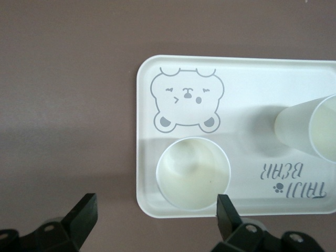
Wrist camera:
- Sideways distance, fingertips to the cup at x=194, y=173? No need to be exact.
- 0.04 m to the right.
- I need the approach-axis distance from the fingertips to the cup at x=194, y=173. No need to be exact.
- That'd be 0.12 m.
